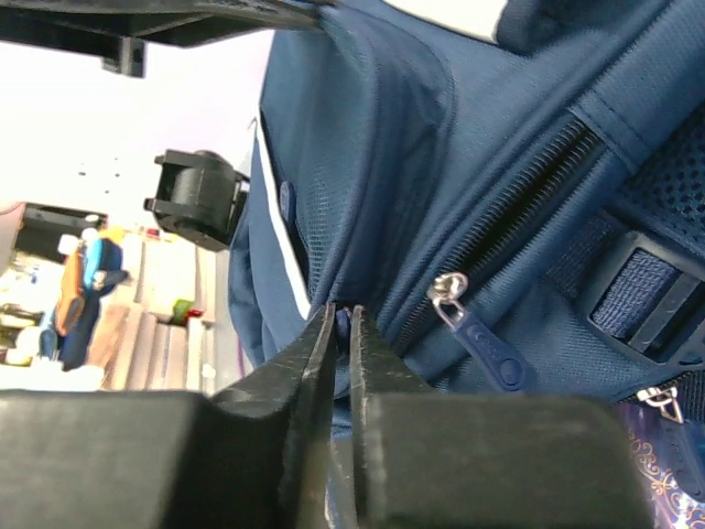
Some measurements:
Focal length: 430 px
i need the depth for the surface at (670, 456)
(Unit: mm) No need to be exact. 161 mm
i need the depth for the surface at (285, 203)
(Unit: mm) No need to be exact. 214 mm
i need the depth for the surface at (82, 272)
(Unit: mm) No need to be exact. 586 mm
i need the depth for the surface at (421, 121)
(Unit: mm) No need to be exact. 150 mm
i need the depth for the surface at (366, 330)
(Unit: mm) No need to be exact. 117 mm
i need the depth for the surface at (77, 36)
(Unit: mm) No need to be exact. 174 mm
